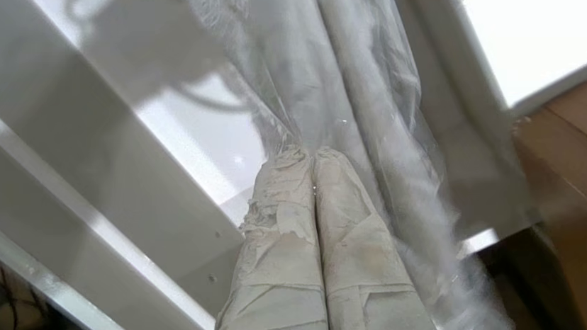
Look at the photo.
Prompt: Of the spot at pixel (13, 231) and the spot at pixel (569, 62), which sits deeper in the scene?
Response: The spot at pixel (13, 231)

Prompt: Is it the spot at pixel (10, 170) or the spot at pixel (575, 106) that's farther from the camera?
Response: The spot at pixel (10, 170)

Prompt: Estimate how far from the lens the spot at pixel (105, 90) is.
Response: 387 mm

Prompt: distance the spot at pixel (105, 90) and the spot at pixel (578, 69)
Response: 337 mm

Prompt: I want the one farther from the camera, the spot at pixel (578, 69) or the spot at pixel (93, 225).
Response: The spot at pixel (93, 225)

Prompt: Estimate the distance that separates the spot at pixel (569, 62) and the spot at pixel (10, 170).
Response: 316 mm

